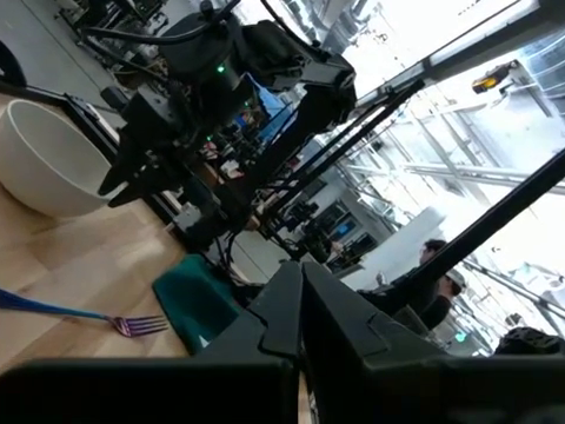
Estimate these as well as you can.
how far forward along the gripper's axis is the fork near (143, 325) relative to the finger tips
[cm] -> 28.7 cm.
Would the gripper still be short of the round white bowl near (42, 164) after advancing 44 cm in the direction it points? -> No.
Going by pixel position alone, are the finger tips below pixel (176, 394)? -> No.
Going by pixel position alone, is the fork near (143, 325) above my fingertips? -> No.
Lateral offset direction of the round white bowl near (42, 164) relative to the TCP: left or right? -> Left.
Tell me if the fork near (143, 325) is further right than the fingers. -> No.
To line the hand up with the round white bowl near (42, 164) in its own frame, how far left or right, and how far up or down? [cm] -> 24.1 cm left; 2.6 cm down.
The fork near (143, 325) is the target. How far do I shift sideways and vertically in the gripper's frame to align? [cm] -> 16.6 cm left; 22.5 cm down.
